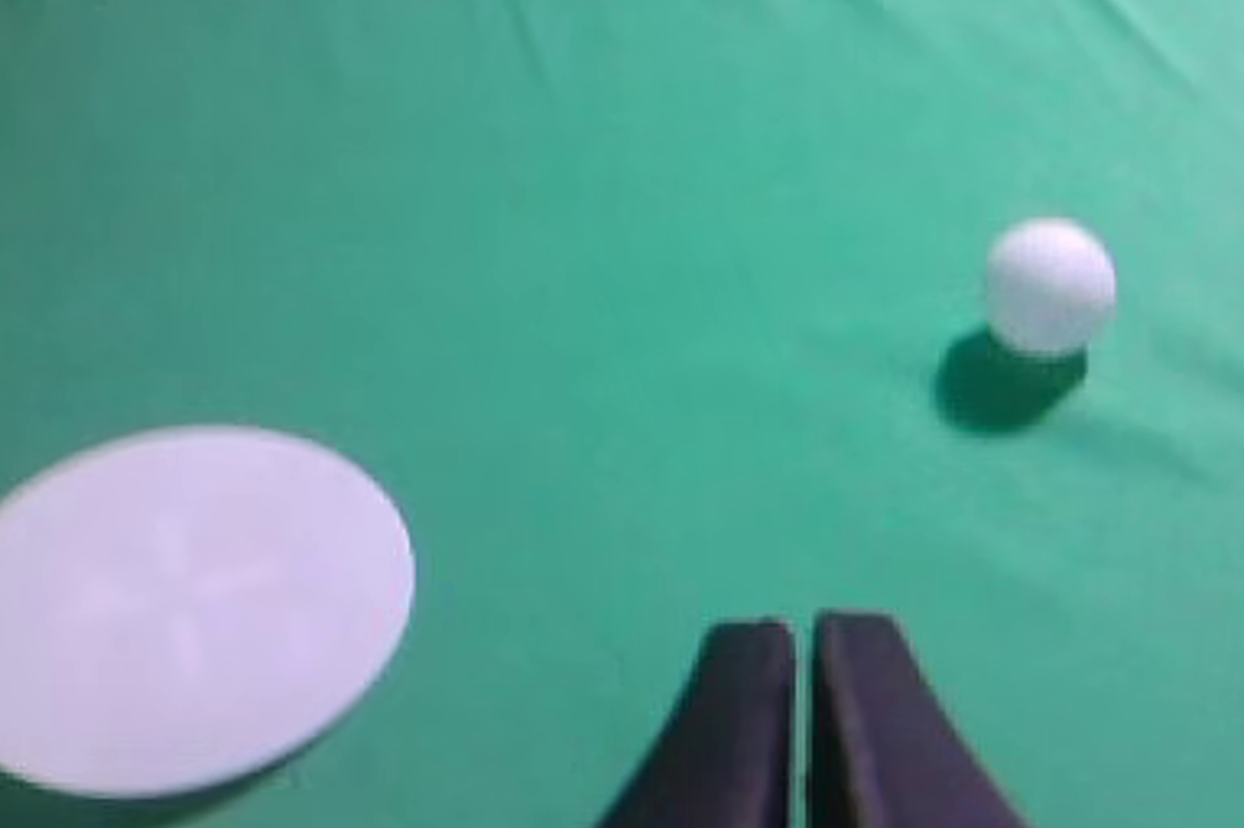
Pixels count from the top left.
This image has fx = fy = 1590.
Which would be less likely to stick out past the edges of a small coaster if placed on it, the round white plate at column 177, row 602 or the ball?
The ball
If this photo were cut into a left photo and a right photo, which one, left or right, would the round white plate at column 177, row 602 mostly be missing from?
Right
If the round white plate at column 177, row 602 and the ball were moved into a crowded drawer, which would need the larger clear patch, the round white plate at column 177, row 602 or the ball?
The round white plate
